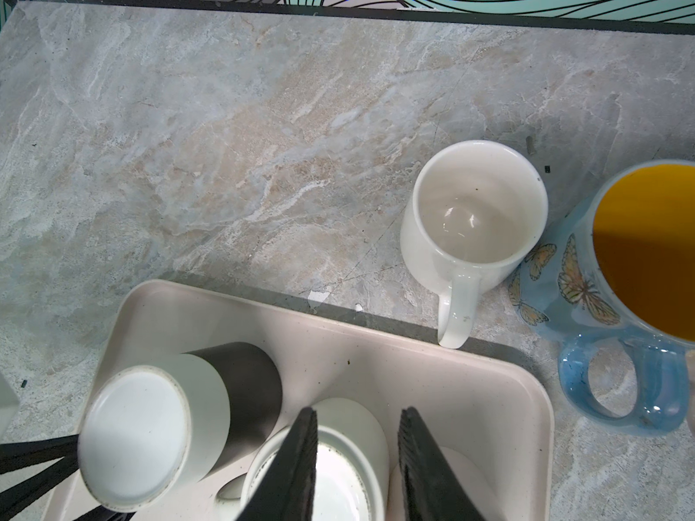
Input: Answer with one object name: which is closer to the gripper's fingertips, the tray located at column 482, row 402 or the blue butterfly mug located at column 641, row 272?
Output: tray
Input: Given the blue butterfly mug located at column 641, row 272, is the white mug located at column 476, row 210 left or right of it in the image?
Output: left
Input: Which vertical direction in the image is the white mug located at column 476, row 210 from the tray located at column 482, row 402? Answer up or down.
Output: up
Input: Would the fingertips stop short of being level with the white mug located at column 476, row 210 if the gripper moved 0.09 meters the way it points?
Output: Yep
